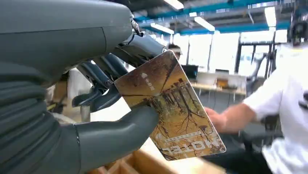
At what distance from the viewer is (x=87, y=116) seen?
0.638 m
